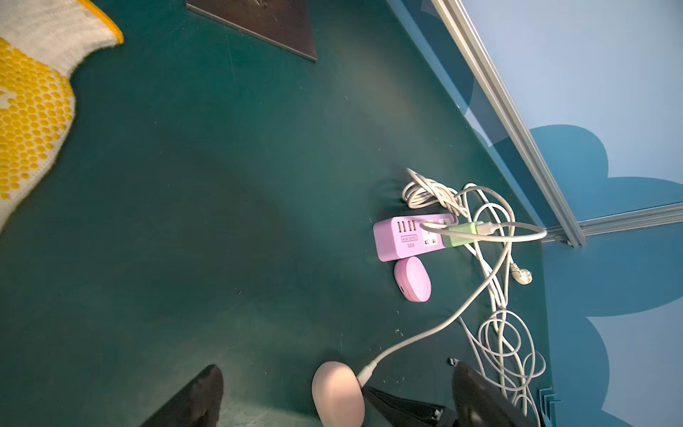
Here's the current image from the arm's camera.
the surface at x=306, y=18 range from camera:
29.5 centimeters
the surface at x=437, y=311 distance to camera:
35.3 centimeters
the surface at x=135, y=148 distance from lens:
17.3 centimeters
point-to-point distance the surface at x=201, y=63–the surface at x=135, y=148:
9.5 centimeters
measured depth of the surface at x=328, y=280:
25.0 centimeters
